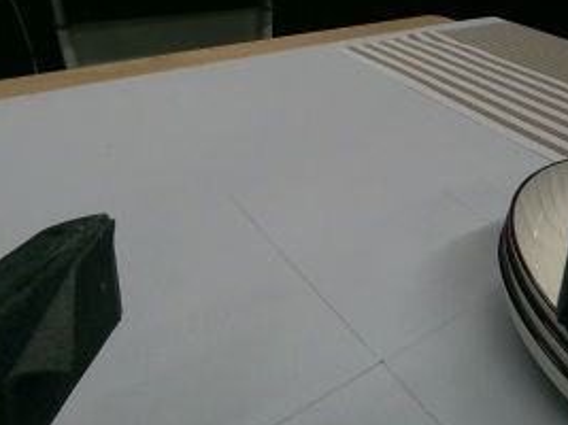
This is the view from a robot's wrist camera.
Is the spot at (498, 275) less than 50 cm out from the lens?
yes
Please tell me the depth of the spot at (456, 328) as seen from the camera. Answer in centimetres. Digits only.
27.5
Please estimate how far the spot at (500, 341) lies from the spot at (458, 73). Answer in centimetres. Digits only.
44.8
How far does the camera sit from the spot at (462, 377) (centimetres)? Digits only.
24.8
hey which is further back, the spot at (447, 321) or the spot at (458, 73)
spot at (458, 73)
